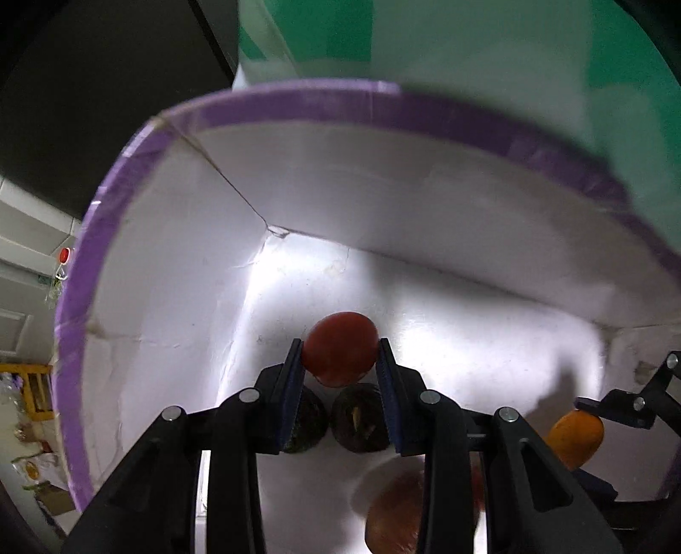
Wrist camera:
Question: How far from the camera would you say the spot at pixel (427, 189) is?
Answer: 83 millimeters

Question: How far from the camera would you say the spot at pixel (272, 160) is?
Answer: 90 millimeters

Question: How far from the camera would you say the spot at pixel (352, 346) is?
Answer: 109 millimeters

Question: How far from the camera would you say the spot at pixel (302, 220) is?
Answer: 144 millimeters

